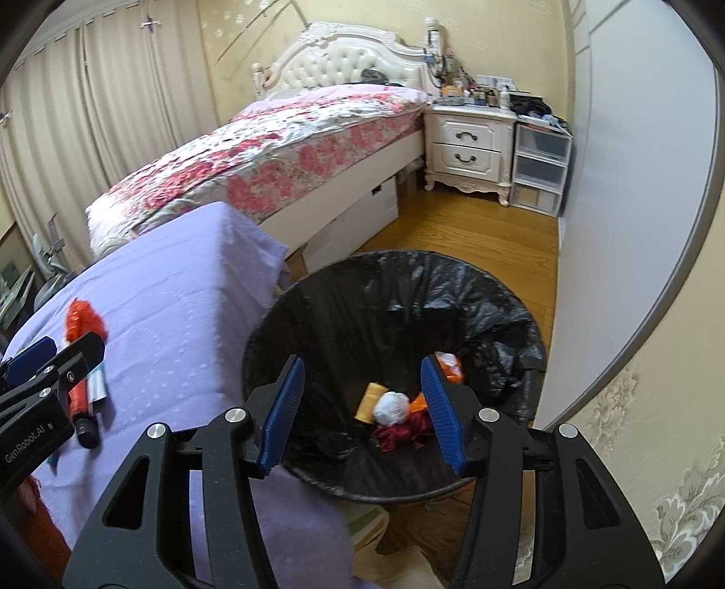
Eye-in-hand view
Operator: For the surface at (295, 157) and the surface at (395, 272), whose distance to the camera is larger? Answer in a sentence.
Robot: Of the pair the surface at (295, 157) and the surface at (395, 272), the one farther out is the surface at (295, 157).
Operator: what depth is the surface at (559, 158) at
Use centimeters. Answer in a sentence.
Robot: From the lens, the surface at (559, 158) is about 112.6 cm away.
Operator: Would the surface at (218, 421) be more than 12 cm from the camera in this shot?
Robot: Nope.
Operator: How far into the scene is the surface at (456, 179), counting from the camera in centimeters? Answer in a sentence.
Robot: The surface at (456, 179) is at a depth of 153.5 cm.
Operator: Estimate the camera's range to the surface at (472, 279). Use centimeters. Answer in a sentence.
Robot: Relative to the camera, the surface at (472, 279) sits at a depth of 29.1 cm.
